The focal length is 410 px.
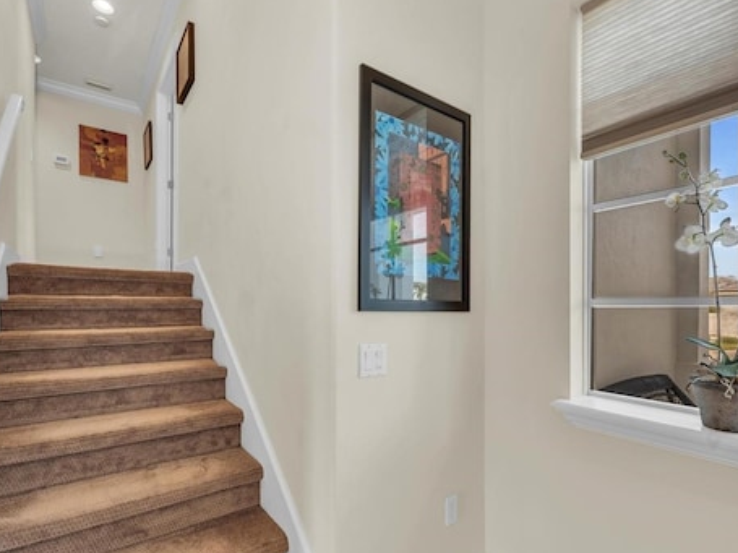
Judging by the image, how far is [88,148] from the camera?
4.44m

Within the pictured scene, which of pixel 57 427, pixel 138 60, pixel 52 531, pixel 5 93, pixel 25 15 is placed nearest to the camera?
pixel 52 531

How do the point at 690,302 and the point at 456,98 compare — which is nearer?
the point at 690,302

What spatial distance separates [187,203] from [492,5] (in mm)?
2436

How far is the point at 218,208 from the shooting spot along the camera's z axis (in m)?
2.44

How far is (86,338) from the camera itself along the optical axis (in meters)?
1.92

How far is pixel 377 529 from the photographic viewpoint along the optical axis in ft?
4.60

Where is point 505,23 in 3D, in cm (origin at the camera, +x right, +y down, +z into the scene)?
(56, -105, 182)

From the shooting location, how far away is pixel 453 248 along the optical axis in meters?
1.70

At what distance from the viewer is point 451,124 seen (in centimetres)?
172

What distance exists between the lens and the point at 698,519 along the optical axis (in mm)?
1240

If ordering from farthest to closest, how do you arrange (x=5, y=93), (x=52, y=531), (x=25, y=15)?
1. (x=25, y=15)
2. (x=5, y=93)
3. (x=52, y=531)

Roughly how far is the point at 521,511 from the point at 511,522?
7 centimetres

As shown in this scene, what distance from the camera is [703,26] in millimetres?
1334

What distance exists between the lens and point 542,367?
161cm

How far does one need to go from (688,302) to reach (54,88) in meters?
5.62

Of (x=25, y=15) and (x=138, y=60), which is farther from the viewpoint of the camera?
(x=138, y=60)

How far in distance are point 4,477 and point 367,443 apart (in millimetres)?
1321

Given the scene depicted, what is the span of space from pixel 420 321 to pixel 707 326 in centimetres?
90

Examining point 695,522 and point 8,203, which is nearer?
point 695,522

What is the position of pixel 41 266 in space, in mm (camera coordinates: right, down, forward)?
(-1924, -53, 2284)

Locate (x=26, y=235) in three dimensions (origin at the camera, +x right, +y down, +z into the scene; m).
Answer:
(-2.60, -0.30, 2.96)

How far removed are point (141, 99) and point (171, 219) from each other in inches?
72.3
